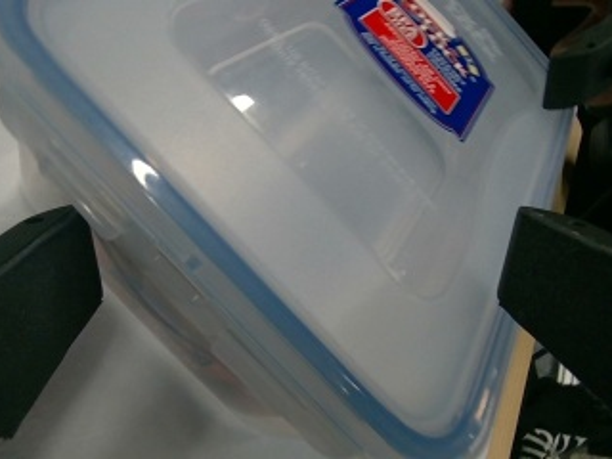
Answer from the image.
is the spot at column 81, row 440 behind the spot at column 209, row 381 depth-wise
no
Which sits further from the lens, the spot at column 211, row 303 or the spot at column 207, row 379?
The spot at column 207, row 379, it's more distant.
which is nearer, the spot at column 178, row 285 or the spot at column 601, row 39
The nearer one is the spot at column 178, row 285.
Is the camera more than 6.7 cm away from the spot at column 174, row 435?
yes
